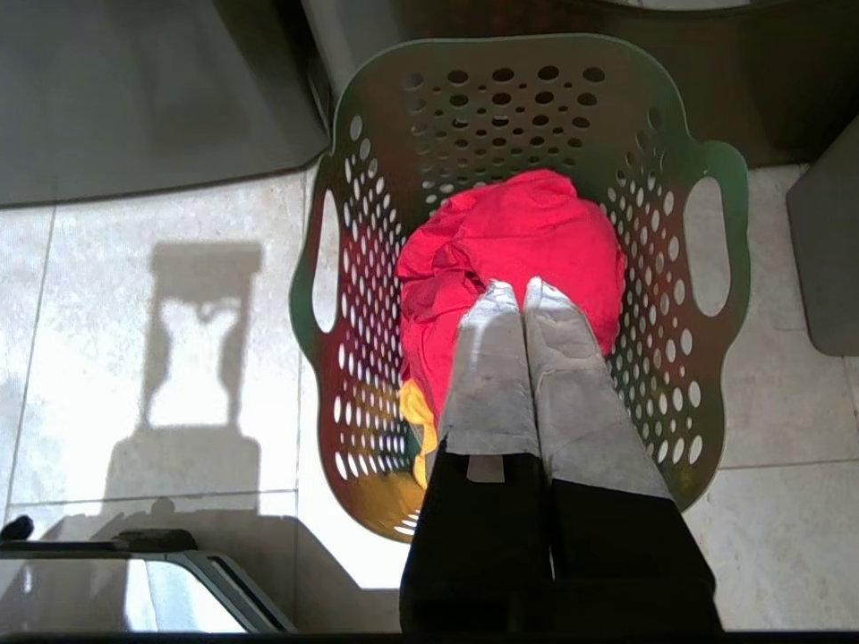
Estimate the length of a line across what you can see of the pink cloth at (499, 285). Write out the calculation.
True size ≈ 23.4 cm
Edges: (400, 323), (618, 241)
Size in pixels = √((618 − 400)² + (323 − 241)²) = 233 px
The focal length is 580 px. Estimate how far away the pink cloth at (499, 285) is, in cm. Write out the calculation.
Depth = focal length × true size / size in pixels = 580 × 23.4 / 233 = 58.2 cm
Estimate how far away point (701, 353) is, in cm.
41.3
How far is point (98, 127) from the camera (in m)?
0.62
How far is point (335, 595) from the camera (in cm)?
62.2
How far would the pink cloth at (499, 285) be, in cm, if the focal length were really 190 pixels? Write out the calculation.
Depth = focal length × true size / size in pixels = 190 × 23.4 / 233 = 19.1 cm
